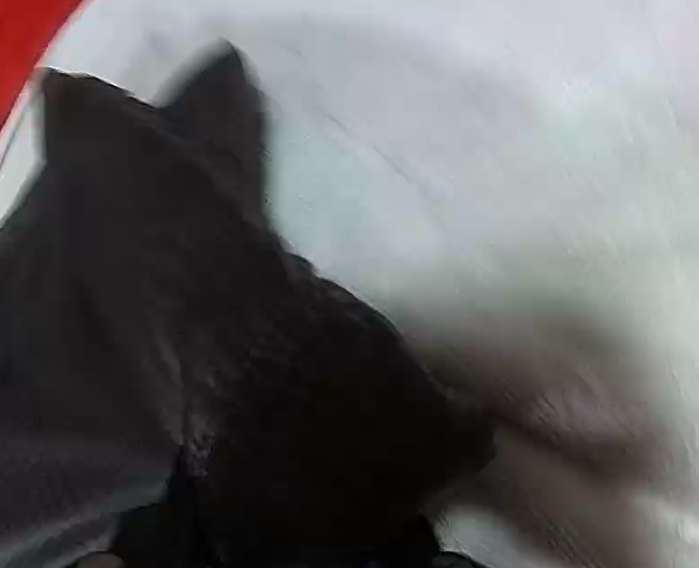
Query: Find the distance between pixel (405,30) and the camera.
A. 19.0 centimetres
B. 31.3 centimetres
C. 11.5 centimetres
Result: A.
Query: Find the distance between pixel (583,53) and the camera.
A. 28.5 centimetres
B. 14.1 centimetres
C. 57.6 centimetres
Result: B.
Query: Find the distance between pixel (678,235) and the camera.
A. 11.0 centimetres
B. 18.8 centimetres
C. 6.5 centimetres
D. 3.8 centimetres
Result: A.
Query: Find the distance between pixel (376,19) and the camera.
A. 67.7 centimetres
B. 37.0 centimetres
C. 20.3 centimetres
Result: C.
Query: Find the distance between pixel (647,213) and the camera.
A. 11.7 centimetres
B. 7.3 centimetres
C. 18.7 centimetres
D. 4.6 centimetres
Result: A.
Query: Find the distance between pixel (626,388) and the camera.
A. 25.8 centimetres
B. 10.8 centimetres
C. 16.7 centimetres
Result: B.
